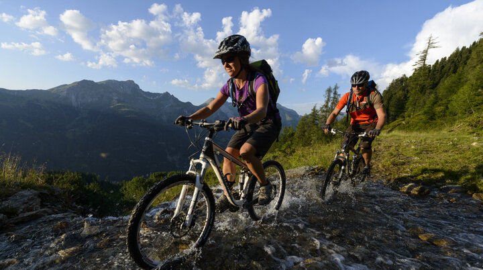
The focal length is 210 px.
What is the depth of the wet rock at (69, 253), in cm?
295.1
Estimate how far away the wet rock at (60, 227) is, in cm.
394.3
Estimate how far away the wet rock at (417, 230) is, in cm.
377.5
